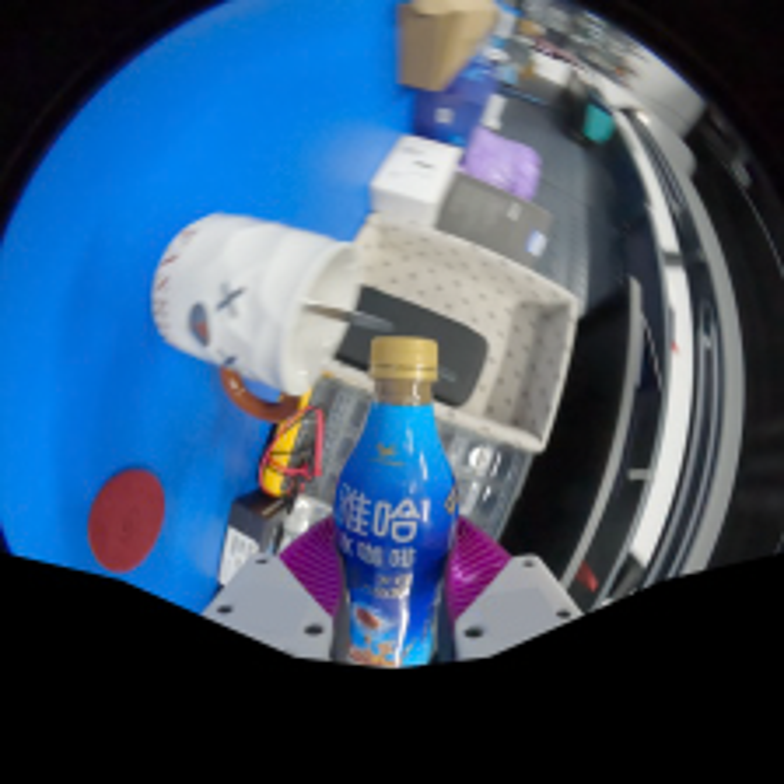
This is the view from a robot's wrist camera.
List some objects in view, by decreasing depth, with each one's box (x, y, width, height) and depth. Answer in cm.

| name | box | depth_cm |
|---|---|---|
| white fabric basket | [354, 214, 224, 238] | 47.0 |
| purple bag | [462, 126, 80, 74] | 44.8 |
| dark gray box | [438, 172, 115, 94] | 44.4 |
| white box | [371, 136, 91, 92] | 35.8 |
| yellow multimeter | [259, 392, 53, 105] | 35.4 |
| dark gray box | [217, 490, 70, 94] | 30.9 |

